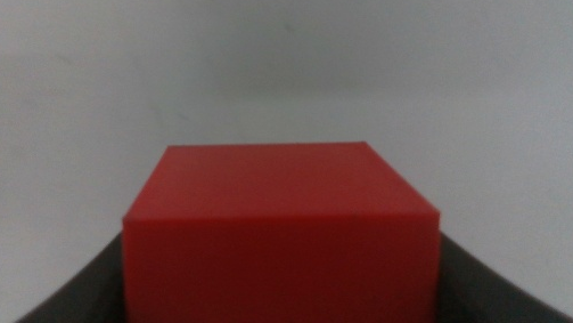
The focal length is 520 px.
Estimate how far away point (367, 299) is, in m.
0.098
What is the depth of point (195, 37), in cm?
19.3
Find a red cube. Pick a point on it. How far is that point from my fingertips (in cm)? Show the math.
Where the fingertips would meet: pixel (274, 252), depth ≈ 11.9 cm
Red cube: pixel (280, 232), depth ≈ 9.7 cm
Forward = object depth - fingertip depth = 9.7 - 11.9 = -2.2 cm
Right of the fingertips ≈ 0.0 cm
Down from the fingertips ≈ -1.0 cm
Straight-line distance = sqrt(forward^2 + right^2 + down^2) = sqrt((-2.2)^2 + 0.0^2 + (-1.0)^2) = 2.4 cm
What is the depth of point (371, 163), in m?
0.149
